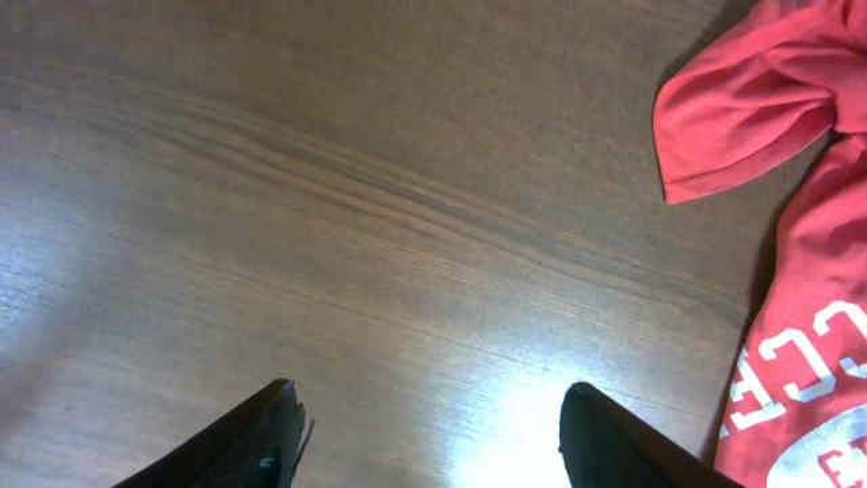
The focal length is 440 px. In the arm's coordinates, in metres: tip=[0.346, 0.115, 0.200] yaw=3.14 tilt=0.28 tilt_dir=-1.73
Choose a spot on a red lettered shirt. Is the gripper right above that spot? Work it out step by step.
Red lettered shirt: pixel (768, 90)
Spot straight below the gripper: (417, 248)
Gap right in the image ≈ 0.224 m
Gap up in the image ≈ 0.104 m
Image right, in the arm's axes = (cos(yaw), sin(yaw)) = (cos(3.14), sin(3.14)) = (-1.000, 0.002)
Image up, in the arm's axes = (-sin(yaw), cos(yaw)) = (-0.002, -1.000)
Move = gap right × image right + gap up × image up = 0.224 × (-1.000, 0.002) + 0.104 × (-0.002, -1.000) = (-0.224, -0.104) m
Goal = tip + move = (0.346, 0.115) + (-0.224, -0.104) = (0.122, 0.011) m
Length of the move = √((-0.224)² + (-0.104)²) = 0.247 m
Lined up (within 0.02 m)? 0.247 ≥ 0.02, so no
